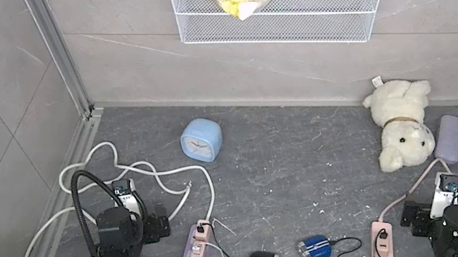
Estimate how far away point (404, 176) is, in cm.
107.7
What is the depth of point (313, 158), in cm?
111.3
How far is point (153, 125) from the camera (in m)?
1.192
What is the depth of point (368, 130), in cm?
117.1
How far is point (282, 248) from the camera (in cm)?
95.1
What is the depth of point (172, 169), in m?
1.090
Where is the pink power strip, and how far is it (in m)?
(381, 243), 0.876 m
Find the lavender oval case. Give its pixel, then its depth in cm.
(450, 129), 114.0 cm
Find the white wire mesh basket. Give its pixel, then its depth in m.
(304, 5), 0.908 m
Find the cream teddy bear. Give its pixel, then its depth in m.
(398, 105), 1.110 m
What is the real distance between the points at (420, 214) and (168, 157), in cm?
63.3
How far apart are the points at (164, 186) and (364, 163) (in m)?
0.511
